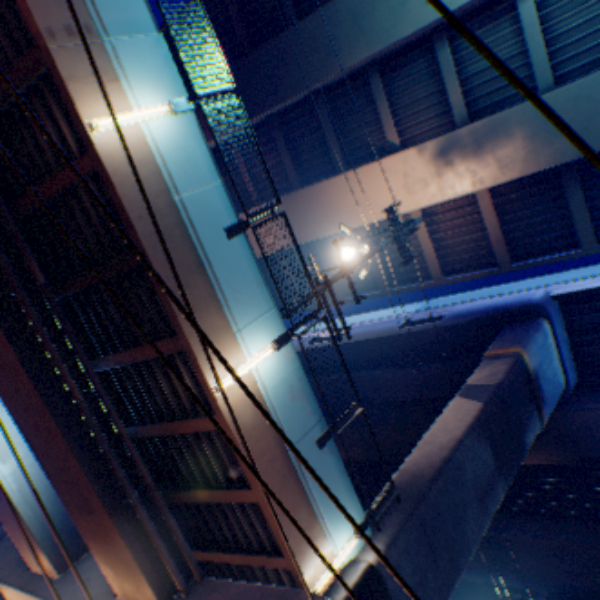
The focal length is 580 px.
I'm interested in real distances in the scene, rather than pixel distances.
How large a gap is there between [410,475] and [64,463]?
896cm

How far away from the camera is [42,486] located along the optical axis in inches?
650

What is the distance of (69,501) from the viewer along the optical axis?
13.3 m

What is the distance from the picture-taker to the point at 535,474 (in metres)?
26.9

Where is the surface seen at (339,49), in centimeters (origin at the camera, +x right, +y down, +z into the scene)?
(132, -859, 2185)

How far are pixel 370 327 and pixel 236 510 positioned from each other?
17166mm

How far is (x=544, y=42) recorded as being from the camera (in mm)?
19807

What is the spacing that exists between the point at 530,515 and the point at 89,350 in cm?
2376

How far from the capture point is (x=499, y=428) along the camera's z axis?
18.3 meters

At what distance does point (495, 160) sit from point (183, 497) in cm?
1478

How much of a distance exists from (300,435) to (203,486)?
2.53 m

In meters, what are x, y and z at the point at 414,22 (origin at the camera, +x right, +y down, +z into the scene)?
(3.57, -8.67, 20.15)

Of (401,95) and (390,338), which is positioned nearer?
(401,95)

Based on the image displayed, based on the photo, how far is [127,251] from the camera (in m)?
11.1

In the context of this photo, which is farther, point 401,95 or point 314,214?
point 314,214

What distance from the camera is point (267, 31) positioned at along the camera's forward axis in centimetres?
2494

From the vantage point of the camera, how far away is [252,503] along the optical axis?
1221 centimetres

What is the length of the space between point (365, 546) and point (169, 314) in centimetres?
731

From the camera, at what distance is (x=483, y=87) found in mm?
21243

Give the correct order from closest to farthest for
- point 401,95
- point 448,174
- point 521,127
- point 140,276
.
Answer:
point 140,276
point 521,127
point 448,174
point 401,95

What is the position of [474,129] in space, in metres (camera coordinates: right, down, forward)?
(5.62, -5.41, 20.26)

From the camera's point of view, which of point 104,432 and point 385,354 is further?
point 385,354

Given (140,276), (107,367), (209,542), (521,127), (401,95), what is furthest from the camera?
(401,95)
